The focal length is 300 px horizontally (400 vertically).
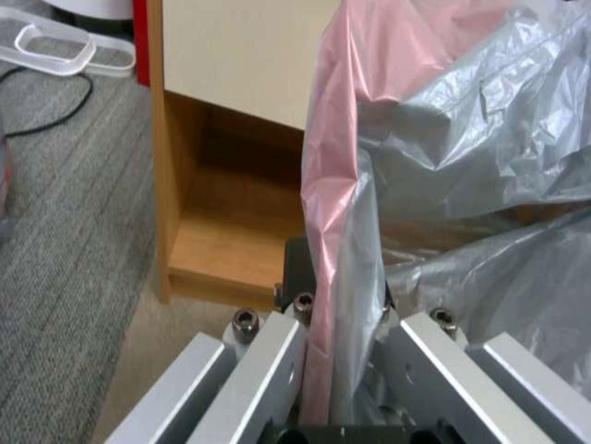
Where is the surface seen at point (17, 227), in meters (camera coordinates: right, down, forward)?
(-0.444, 0.005, 0.476)

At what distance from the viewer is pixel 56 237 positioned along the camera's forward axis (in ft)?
1.59

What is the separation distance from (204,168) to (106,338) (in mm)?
262

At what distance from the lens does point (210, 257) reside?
457 millimetres

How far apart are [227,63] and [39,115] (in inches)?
23.49

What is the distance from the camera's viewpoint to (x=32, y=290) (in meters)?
0.43

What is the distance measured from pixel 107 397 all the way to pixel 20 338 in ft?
0.44

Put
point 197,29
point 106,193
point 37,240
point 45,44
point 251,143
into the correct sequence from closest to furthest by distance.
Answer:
point 197,29
point 37,240
point 106,193
point 251,143
point 45,44

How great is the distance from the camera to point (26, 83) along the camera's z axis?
66.9cm

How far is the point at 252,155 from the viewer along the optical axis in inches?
24.66

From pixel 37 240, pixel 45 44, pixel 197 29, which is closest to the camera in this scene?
pixel 197 29

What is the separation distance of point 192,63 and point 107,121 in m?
0.53

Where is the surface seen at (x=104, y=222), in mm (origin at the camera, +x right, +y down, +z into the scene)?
(-338, -2, 527)

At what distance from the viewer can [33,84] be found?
0.67m

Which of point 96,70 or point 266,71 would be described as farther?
point 96,70

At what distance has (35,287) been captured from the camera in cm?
43.4

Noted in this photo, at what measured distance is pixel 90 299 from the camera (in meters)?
0.45

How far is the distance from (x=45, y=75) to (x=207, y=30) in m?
0.69

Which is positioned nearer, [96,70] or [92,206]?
[92,206]

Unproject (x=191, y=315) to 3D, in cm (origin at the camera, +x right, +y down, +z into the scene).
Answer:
(-16.4, 10.9, 47.4)

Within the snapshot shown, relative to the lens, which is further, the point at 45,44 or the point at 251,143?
the point at 45,44

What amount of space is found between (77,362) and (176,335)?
124 mm

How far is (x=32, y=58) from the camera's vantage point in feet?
2.27
